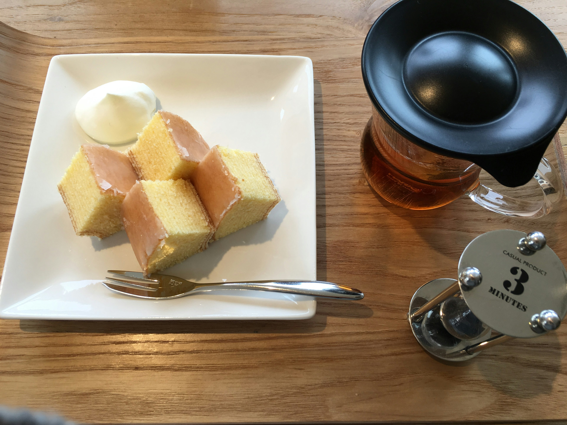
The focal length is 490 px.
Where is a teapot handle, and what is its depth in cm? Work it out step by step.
Location: (522, 204)
Opposite edges: (477, 203), (562, 187)
Size in pixels = √((562 − 477)² + (203 − 187)²) = 86 px
Real size ≈ 4.8 cm
Distance = focal length × real size / size in pixels = 490 × 4.8 / 86 = 27.3 cm
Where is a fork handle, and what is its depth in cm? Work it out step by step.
Location: (292, 287)
Opposite edges: (197, 287), (363, 294)
Size in pixels = √((363 − 197)² + (294 − 287)²) = 166 px
Real size ≈ 8.8 cm
Distance = focal length × real size / size in pixels = 490 × 8.8 / 166 = 26.0 cm
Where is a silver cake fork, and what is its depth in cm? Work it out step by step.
Location: (184, 288)
Opposite edges: (102, 284), (363, 295)
Size in pixels = √((363 − 102)² + (295 − 284)²) = 261 px
Real size ≈ 14.3 cm
Distance = focal length × real size / size in pixels = 490 × 14.3 / 261 = 26.8 cm
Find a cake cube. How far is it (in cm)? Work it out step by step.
Location: (97, 190)
Opposite edges: (90, 235), (102, 145)
Size in pixels = √((102 − 90)² + (235 − 145)²) = 91 px
Real size ≈ 5.1 cm
Distance = focal length × real size / size in pixels = 490 × 5.1 / 91 = 27.5 cm
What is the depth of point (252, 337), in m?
0.27
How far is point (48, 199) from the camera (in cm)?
29.1
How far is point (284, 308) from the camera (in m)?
0.26
